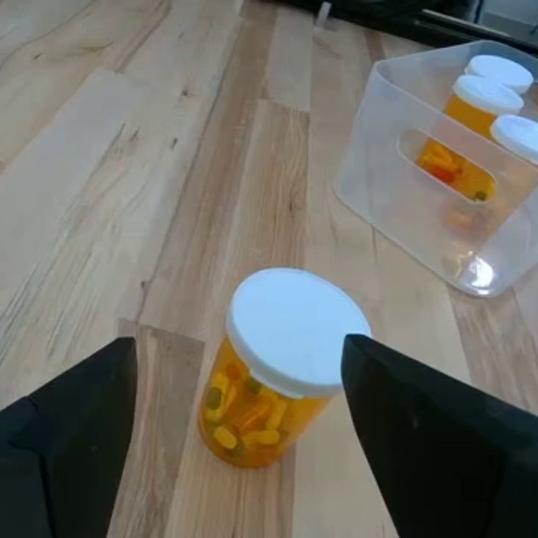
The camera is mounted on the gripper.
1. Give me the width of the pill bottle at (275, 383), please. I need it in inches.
about 1.4 in
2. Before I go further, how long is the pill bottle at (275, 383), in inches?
about 3.1 in
